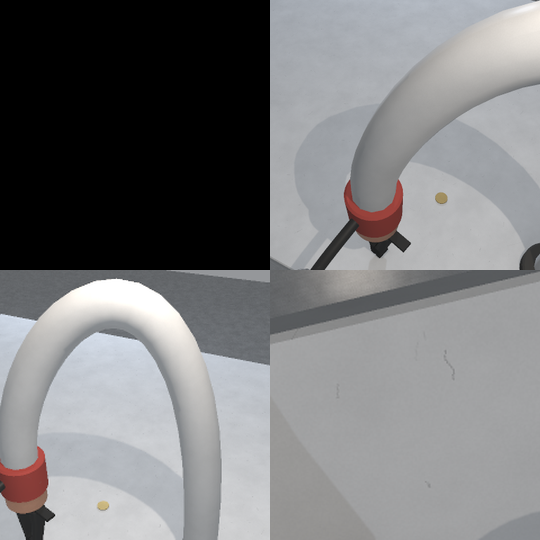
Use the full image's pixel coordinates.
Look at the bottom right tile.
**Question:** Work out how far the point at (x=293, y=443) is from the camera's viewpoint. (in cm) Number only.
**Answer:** 13.1

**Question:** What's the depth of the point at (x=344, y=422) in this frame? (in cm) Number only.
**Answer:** 13.0

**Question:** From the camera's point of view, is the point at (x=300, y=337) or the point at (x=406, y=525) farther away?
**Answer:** point at (x=406, y=525)

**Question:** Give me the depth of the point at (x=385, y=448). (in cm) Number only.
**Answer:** 13.4

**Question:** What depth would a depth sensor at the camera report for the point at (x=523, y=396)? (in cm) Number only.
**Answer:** 13.1

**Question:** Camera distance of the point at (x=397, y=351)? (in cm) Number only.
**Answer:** 12.3

